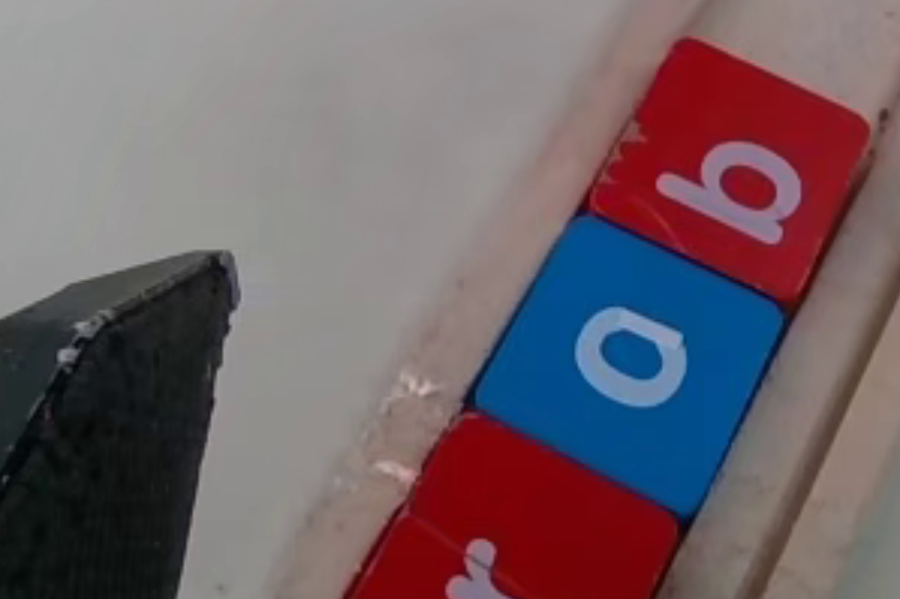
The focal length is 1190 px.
what depth is the red letter block at 732,167 at
Around 0.160 m.

For my lab report, what is the width of the red letter block at 732,167?
Around 0.031 m.

